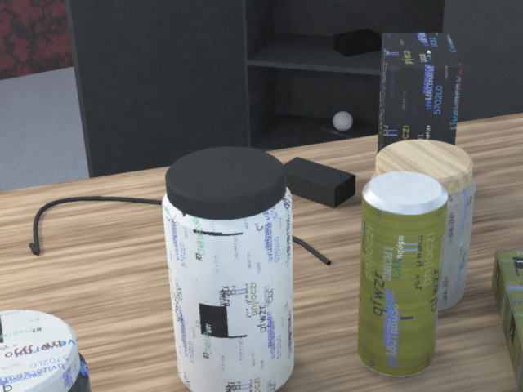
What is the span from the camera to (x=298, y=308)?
0.642 meters

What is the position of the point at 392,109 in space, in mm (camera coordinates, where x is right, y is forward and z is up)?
(109, 695, 72)

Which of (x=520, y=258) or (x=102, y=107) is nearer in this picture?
(x=520, y=258)

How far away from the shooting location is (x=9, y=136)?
8.659 ft

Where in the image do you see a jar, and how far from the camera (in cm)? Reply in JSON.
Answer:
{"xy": [230, 269], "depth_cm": 49.4}

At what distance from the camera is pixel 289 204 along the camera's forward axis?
0.509 m

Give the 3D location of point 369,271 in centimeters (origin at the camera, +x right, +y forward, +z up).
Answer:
(6.9, 53.7, -4.8)

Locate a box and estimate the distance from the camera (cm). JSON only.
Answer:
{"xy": [319, 182], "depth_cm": 77.8}

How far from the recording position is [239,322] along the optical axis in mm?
513

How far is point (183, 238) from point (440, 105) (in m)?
0.292

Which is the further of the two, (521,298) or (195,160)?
(521,298)

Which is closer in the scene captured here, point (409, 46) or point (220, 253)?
point (220, 253)

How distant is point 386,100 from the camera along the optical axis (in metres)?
0.692

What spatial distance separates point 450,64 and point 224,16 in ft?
2.848

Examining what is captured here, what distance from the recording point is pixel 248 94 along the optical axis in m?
1.595

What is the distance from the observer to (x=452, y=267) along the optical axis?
0.610 meters

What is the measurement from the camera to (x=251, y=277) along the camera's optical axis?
500 millimetres

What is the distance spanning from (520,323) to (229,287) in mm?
207

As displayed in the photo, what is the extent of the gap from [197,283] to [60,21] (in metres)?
2.799
